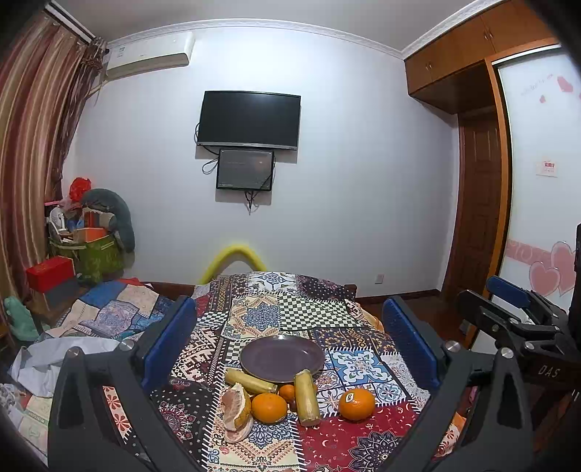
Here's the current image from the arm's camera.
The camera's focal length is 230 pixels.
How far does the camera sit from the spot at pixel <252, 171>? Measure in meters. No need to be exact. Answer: Roughly 1.50 meters from the viewpoint.
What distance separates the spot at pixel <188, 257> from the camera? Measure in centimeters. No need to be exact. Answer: It's roughly 162 centimeters from the lens.
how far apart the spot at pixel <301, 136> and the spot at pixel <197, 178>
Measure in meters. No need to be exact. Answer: 0.84 meters or so.
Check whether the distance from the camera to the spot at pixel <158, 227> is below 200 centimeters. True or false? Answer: True
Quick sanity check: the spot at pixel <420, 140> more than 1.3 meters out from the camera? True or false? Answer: True
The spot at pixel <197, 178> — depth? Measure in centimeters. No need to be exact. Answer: The camera is 152 centimeters from the spot at pixel <197, 178>.
